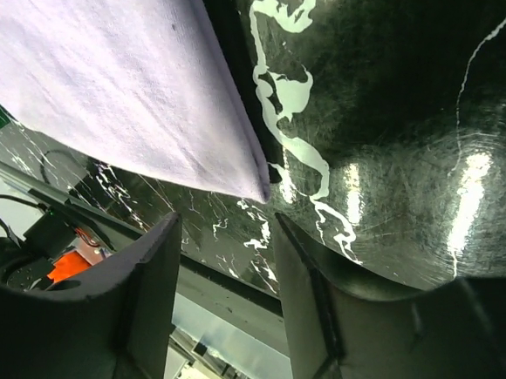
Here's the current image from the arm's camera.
Is it a move to the right to line the TCP up with the cloth at (99, 54)? Return a boolean.
=> false
Determine the axial distance between the fingertips and the cloth at (99, 54). Report lengths in centimetres. Leave out the unit.
=> 4.8
